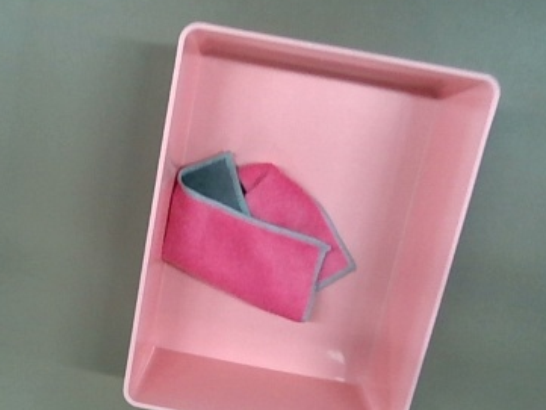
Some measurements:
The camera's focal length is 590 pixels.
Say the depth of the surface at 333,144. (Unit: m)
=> 0.558 m.
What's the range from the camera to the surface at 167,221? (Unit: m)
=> 0.534 m.
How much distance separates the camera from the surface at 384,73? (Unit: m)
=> 0.513 m.
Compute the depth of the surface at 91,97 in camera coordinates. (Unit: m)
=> 0.536 m.
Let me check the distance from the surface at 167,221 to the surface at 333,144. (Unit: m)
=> 0.170 m.
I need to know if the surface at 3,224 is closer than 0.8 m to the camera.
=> Yes.
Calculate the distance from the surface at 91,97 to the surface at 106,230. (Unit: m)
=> 0.129 m.
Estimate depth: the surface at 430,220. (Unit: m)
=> 0.527 m.
